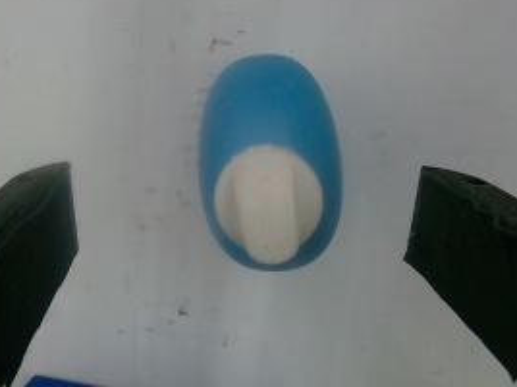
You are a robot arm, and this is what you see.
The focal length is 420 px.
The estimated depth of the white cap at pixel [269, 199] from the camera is 0.12m.
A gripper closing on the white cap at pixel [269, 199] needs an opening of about 0.03m.
